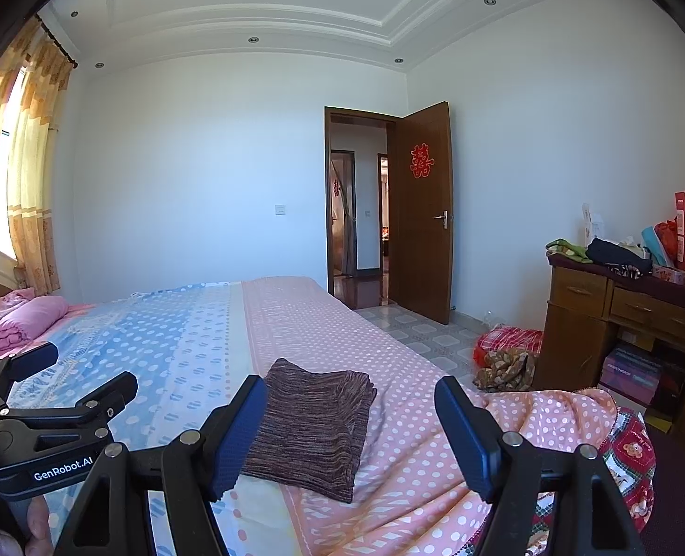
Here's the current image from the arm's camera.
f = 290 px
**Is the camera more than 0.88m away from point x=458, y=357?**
yep

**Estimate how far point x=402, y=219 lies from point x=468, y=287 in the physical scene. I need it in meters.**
1.00

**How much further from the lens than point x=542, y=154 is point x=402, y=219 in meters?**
1.38

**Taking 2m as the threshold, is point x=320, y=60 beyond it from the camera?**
yep

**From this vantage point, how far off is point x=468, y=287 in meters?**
2.25

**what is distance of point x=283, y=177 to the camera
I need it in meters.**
2.43

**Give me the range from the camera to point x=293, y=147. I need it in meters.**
2.43

